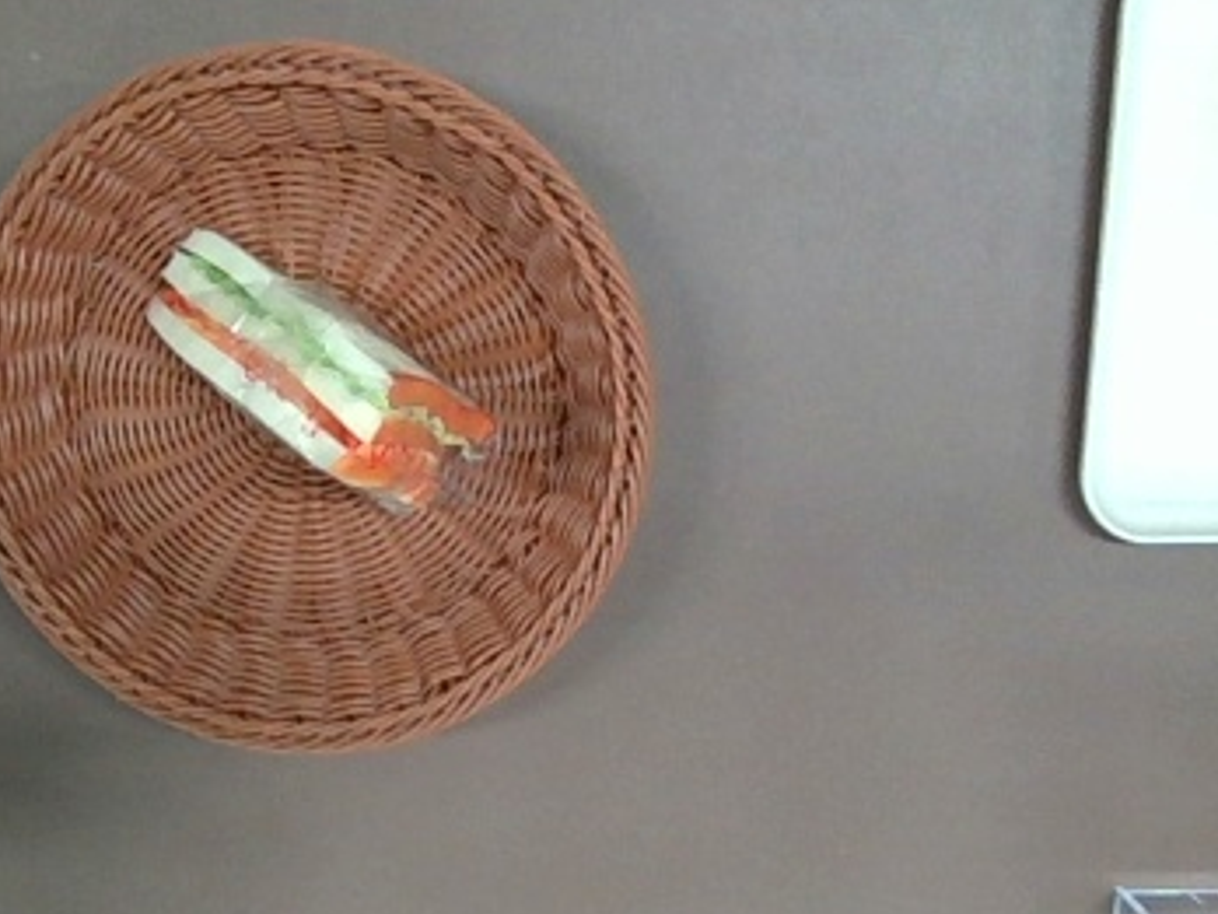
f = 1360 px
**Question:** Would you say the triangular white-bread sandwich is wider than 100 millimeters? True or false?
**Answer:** False

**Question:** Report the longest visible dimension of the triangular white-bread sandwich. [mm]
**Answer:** ~142 millimeters

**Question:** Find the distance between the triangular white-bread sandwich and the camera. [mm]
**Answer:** ~519 millimeters

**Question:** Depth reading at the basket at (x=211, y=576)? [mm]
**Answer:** ~624 millimeters

